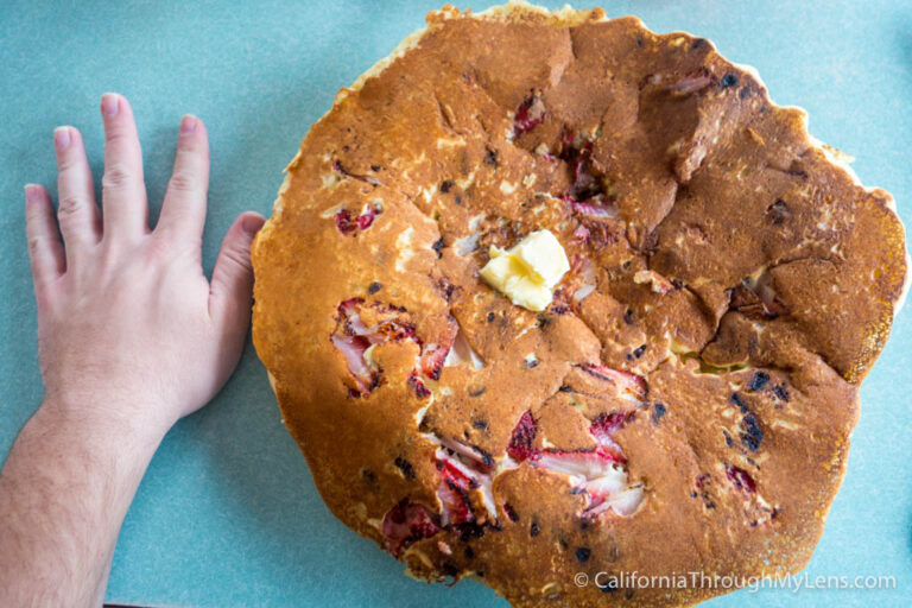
**camera to the pat of butter distance pls
1: 22.3 centimeters 2: 39.1 centimeters 3: 12.7 centimeters 4: 68.6 centimeters**
2

**Compute the depth of the red strawberry slice seen at (365,339) in camera coordinates.
1: 39.7 centimeters 2: 22.8 centimeters**
1

**How far is the spot at pixel (898,514) from where the picture was taken?
1: 49.0 centimeters 2: 22.4 centimeters**
1

**In terms of depth, which comes first from the camera: the spot at pixel (75,246) or the spot at pixel (684,401)?
1: the spot at pixel (684,401) 2: the spot at pixel (75,246)**
1

**Estimate the camera's range to the spot at pixel (584,69).
1: 29.2 centimeters 2: 41.8 centimeters**
2

